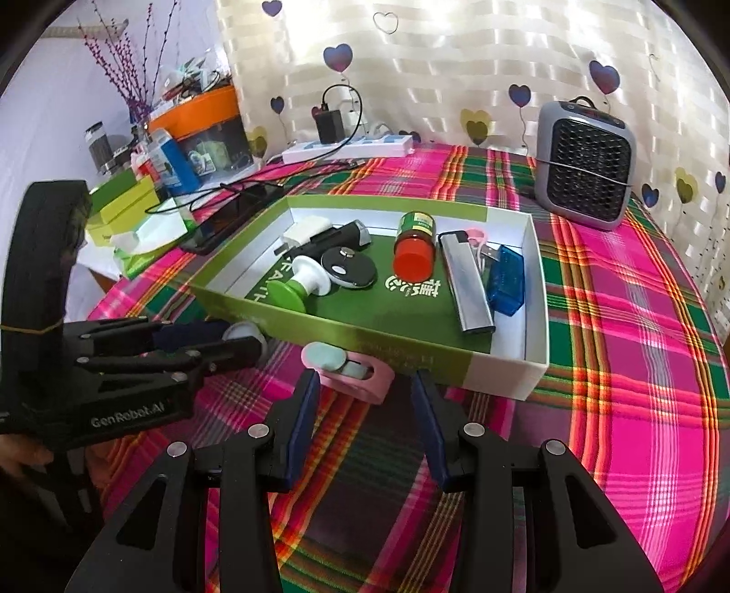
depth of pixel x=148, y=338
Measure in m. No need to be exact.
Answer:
Around 0.14 m
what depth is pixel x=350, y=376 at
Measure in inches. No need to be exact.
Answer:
Around 5 in
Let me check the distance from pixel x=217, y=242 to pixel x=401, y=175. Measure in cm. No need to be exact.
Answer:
Around 26 cm
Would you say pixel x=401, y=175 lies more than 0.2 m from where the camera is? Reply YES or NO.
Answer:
YES
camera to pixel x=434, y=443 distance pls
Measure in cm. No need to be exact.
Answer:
Around 8 cm
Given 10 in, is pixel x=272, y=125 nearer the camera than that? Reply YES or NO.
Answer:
NO
